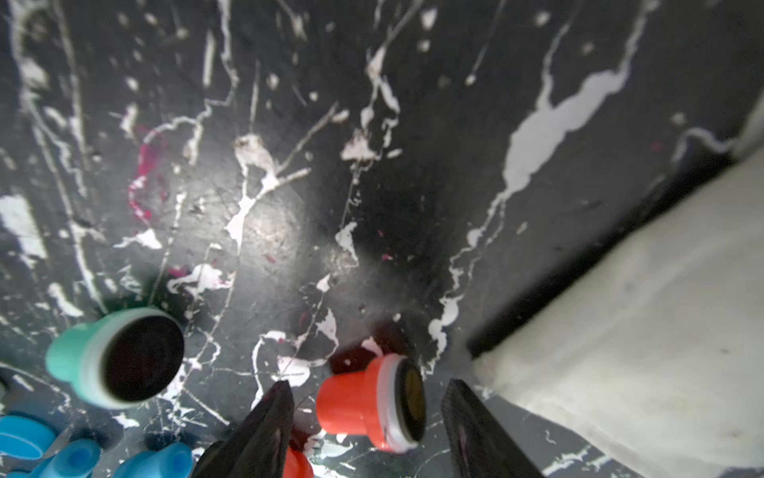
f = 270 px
need to line the fingers up with the white glove near x=619, y=330, which way, left or right? Answer in JSON. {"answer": "right"}
Is the gripper to the left of the teal stamp near x=115, y=357 in the image? Answer in JSON. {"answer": false}
On the wrist camera, does the arm need to shift up or down to be pointed dead at the teal stamp near x=115, y=357? Answer in JSON. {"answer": "up"}
Measure how far the white glove near x=619, y=330 sits above or below the gripper's centerline in the wrist view. Report lengths in inches. Answer in JSON. Positive means down. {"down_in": -1.1}
What lateral correction lines the TCP up with the red stamp near x=364, y=407, in inches? Answer in JSON. Use signs: + is left. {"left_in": 0.1}
